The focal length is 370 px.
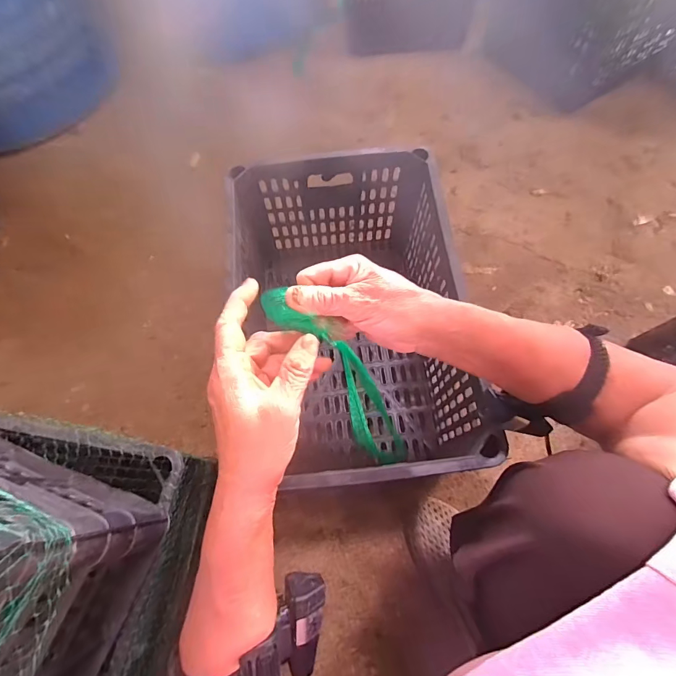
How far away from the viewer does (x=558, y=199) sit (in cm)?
75.7

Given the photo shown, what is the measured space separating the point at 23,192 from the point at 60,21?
0.344 meters

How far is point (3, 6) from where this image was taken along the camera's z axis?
666 millimetres

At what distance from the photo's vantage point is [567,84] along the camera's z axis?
0.793 m

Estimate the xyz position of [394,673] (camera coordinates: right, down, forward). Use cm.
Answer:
(7.3, 43.5, 48.4)

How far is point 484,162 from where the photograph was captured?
81.6cm

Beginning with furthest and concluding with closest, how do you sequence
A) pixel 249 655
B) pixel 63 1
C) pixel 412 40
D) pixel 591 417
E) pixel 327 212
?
pixel 412 40 → pixel 63 1 → pixel 327 212 → pixel 591 417 → pixel 249 655

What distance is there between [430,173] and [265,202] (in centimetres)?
25.7

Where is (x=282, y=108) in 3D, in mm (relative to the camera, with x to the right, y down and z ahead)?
(-126, -525, 854)

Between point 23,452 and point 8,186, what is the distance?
0.718 meters

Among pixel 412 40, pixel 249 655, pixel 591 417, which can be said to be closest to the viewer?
pixel 249 655

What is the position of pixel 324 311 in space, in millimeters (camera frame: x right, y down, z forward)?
(-10, -20, 278)

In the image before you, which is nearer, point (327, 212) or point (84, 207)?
point (327, 212)

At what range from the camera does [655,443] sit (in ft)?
0.833

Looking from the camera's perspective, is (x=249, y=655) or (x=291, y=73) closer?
(x=249, y=655)

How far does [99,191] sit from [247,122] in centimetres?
35.5

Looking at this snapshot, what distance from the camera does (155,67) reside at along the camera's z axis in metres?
0.869

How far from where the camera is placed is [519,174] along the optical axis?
795 millimetres

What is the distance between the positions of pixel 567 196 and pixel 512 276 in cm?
21.8

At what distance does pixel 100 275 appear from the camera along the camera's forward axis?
74.0cm

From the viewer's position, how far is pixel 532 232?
735 millimetres

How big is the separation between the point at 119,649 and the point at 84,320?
1.890 ft

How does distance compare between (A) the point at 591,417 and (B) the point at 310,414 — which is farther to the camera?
(B) the point at 310,414
